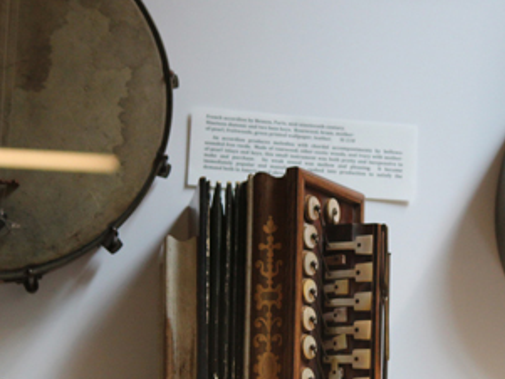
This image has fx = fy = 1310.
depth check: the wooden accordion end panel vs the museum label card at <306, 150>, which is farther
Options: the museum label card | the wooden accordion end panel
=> the museum label card
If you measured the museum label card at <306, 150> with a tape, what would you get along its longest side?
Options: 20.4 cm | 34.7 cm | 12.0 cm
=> 20.4 cm
